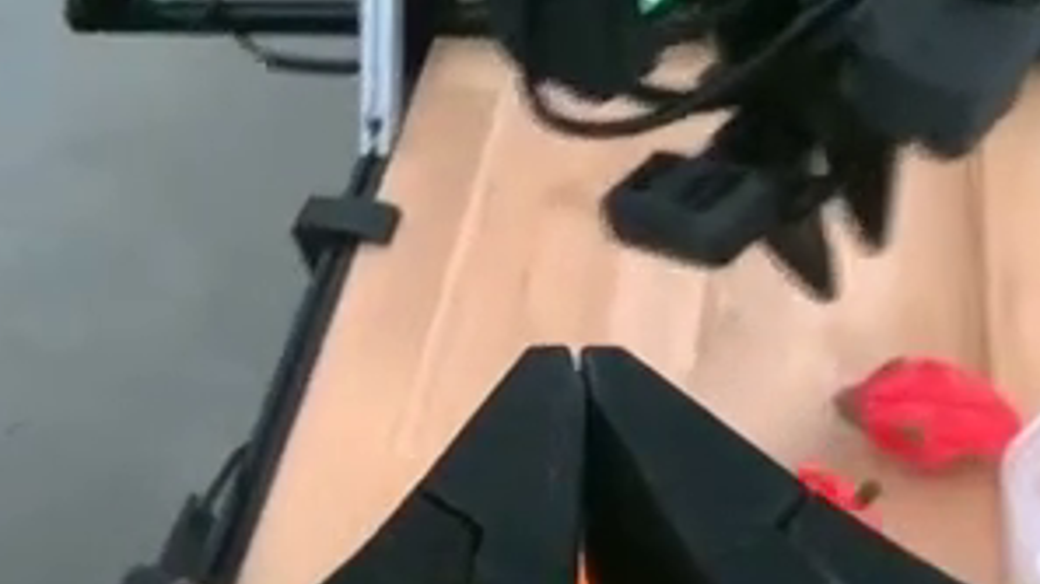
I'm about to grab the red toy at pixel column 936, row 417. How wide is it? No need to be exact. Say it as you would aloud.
Five centimetres
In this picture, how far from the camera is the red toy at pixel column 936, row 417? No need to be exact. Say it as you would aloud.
Forty-eight centimetres
